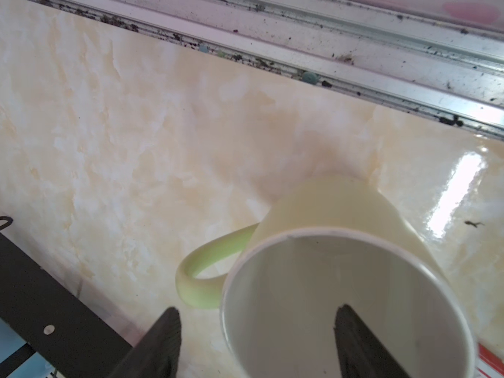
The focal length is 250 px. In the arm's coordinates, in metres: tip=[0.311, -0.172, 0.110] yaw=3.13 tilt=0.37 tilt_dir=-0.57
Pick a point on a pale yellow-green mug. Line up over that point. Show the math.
Pale yellow-green mug: at (352, 227)
Where the gripper would land: (297, 215)
Error right in the picture ≈ 0.031 m
Error up in the picture ≈ 0.041 m (measured parallel to the ground, though from here the point appears below the landing spot)
Picture right, in the arm's axes = (cos(yaw), sin(yaw)) = (cos(3.13), sin(3.13)) = (-1.000, 0.012)
Picture up, in the arm's axes = (-sin(yaw), cos(yaw)) = (-0.012, -1.000)
Move = error right × picture right + error up × picture up = 0.031 × (-1.000, 0.012) + 0.041 × (-0.012, -1.000) = (-0.031, -0.041) m
New position = tip + move = (0.311, -0.172) + (-0.031, -0.041) = (0.280, -0.213) m
Distance to move = √((-0.031)² + (-0.041)²) = 0.051 m
Lined up already (within 0.02 m)? 0.051 ≥ 0.02, so no
